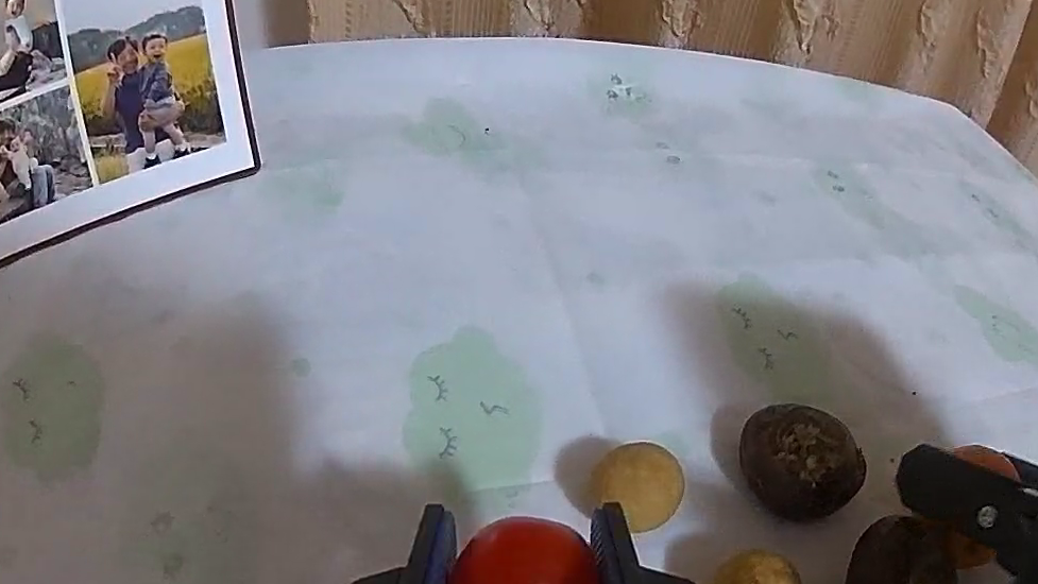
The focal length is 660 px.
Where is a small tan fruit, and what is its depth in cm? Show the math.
Pixel: (637, 478)
Endpoints: (604, 456), (675, 510)
Apparent span = sqrt((675 - 604)**2 + (510 - 456)**2) = 89 px
True span ~ 2.5 cm
Distance = focal length * true span / apparent span = 660 * 2.5 / 89 = 18.5 cm
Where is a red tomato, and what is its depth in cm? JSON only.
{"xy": [526, 583], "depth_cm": 10.3}
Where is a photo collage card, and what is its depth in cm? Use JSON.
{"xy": [12, 161], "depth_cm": 22.3}
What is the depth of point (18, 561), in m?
0.148
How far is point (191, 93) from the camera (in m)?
0.262
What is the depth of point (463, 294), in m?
0.245
